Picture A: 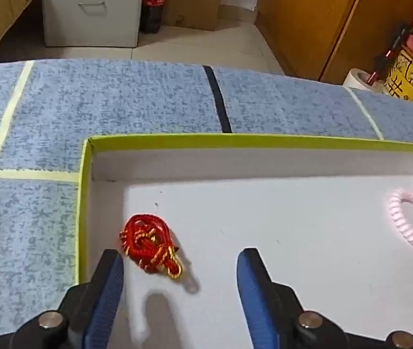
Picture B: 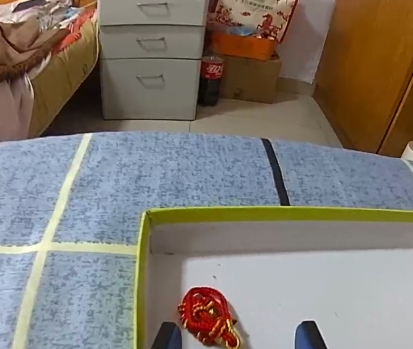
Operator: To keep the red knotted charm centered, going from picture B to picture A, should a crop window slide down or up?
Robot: up
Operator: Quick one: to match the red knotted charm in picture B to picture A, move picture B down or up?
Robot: up
